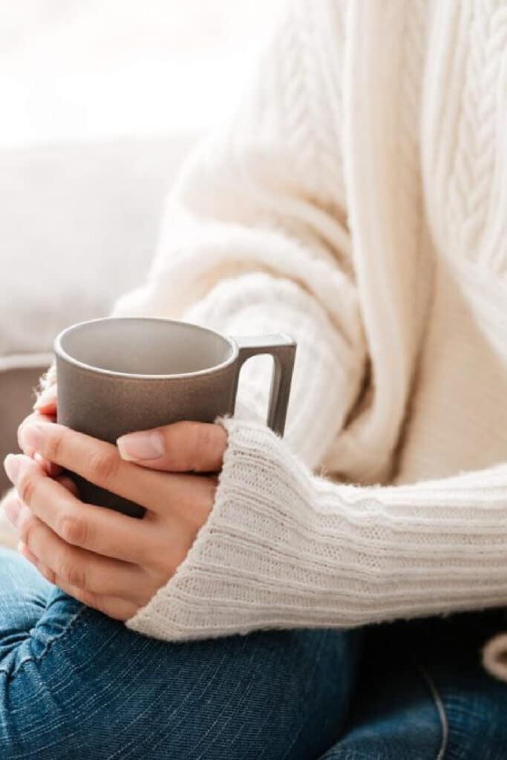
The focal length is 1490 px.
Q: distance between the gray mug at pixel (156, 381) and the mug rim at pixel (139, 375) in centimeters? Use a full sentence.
Going straight from the gray mug at pixel (156, 381) to the mug rim at pixel (139, 375) covers 0.8 centimeters.
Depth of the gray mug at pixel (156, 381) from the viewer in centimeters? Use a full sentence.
Relative to the camera, the gray mug at pixel (156, 381) sits at a depth of 65.5 centimeters.
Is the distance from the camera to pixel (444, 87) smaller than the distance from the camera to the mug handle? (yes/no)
No
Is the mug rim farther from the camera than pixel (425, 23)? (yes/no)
No
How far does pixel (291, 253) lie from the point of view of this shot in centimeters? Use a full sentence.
The depth of pixel (291, 253) is 95.2 centimeters.
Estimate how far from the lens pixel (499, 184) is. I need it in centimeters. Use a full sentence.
Along the camera's viewing axis, pixel (499, 184) is 87.6 centimeters out.
